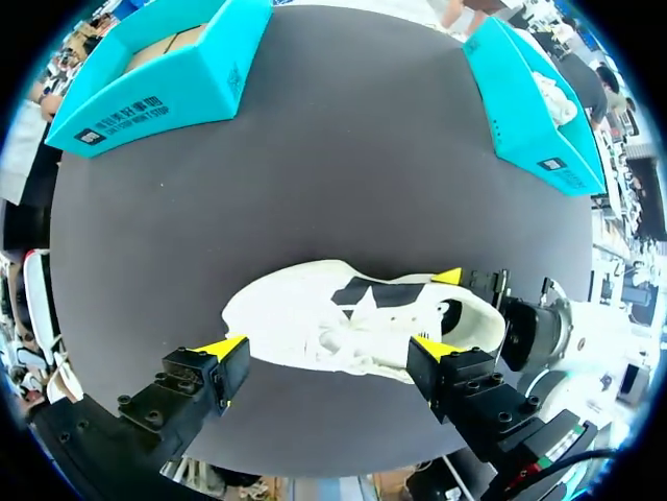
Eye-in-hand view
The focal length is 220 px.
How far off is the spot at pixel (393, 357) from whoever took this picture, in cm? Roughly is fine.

16 centimetres

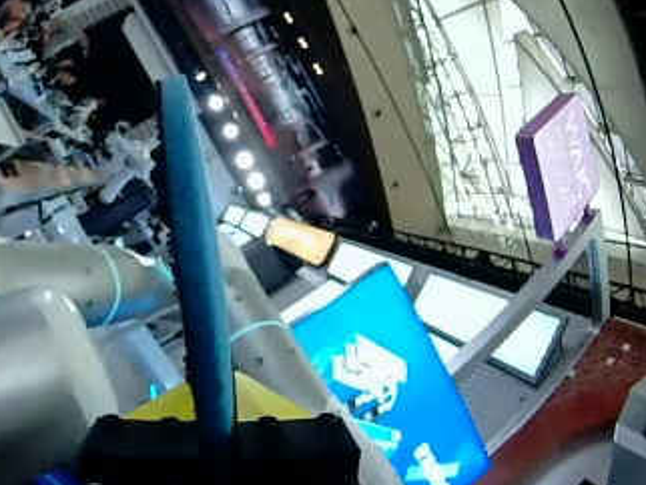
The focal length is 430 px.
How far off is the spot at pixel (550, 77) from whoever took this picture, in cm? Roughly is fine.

425 centimetres

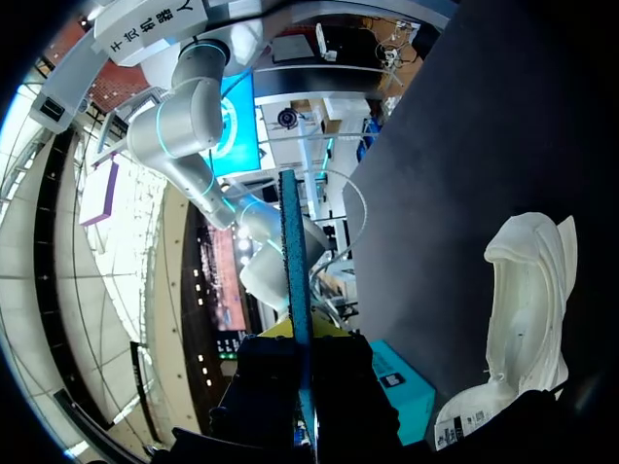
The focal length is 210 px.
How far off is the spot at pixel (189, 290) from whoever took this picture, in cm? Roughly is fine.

520 centimetres

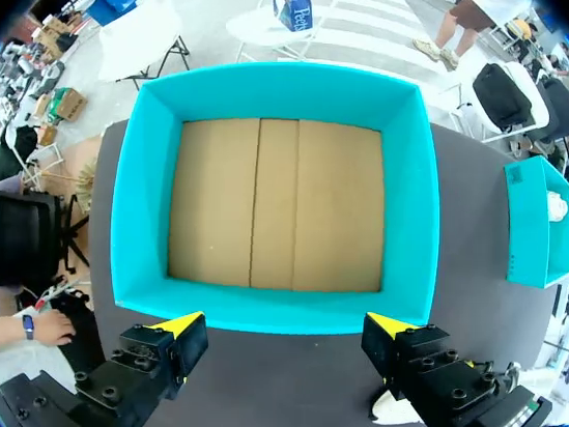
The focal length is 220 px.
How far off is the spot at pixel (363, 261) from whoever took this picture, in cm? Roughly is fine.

33 centimetres

